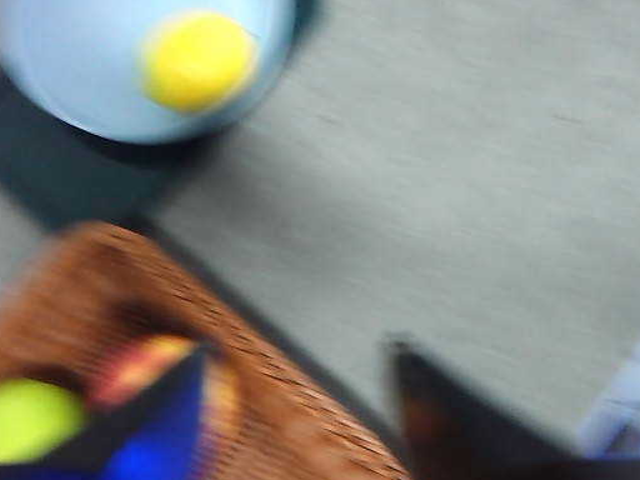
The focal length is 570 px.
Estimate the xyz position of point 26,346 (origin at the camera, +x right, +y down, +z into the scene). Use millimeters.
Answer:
(-178, 65, 341)

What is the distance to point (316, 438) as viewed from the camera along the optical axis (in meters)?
0.327

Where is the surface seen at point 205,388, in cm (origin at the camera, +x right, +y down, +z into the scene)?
(-2.3, 3.0, 11.3)

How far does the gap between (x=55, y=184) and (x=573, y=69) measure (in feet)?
1.258

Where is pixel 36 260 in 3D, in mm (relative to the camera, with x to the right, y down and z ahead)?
(-202, 15, 399)

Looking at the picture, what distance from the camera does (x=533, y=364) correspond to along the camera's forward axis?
0.370 metres

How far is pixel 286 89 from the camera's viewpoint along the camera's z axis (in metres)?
0.421

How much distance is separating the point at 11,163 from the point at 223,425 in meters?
0.247

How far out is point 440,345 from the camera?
37.4cm

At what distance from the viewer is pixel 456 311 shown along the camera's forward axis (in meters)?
0.379

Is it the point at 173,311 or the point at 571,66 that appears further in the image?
the point at 571,66

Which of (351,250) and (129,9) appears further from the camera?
(129,9)

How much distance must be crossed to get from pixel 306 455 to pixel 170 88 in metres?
0.252

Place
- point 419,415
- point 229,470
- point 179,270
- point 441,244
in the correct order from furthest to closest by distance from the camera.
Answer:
point 441,244 > point 229,470 > point 179,270 > point 419,415

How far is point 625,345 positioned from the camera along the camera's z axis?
0.371m

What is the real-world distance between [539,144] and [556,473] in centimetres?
37.7

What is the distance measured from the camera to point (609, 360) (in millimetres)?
370

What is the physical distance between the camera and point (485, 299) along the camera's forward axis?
380 mm

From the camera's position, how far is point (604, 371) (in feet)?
1.208

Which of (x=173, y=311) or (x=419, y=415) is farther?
(x=173, y=311)

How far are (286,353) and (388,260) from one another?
0.302 ft

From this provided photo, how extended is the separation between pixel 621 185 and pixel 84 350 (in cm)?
37.7

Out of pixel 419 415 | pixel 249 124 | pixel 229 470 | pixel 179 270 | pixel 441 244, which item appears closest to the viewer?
pixel 419 415
